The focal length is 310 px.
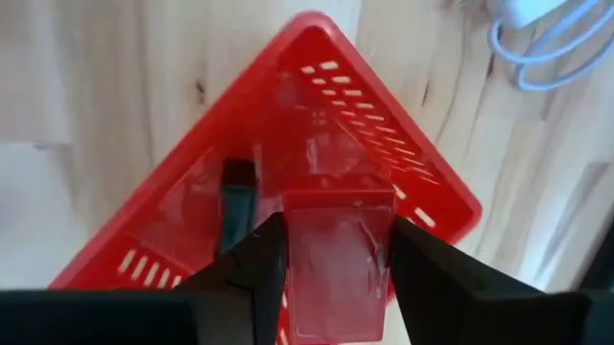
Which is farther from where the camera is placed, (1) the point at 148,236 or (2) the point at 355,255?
(1) the point at 148,236

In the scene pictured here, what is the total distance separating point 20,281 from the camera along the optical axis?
164mm

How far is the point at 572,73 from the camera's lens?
0.177 meters

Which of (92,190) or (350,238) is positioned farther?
(92,190)

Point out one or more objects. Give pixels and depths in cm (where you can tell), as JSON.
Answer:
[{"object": "red basket", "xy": [385, 144]}, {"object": "clear red block", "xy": [335, 250]}, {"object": "black bar", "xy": [236, 195], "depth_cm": 13.1}]

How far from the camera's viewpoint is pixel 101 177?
0.502ft

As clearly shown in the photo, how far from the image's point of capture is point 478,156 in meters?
0.192

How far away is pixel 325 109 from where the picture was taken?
16.1cm

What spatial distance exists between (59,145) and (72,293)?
143 mm

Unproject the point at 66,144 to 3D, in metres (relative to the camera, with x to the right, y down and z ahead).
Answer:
(-0.113, -0.014, 0.144)

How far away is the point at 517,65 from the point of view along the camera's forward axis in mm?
173

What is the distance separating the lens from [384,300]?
0.101 meters

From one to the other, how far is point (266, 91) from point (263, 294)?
0.106 metres

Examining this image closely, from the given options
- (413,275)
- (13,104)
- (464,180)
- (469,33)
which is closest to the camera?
(413,275)

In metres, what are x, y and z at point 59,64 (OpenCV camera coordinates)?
(-0.107, -0.047, 0.133)

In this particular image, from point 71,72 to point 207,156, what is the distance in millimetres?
67

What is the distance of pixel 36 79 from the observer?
13.3 cm

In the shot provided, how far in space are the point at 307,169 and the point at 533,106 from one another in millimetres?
144
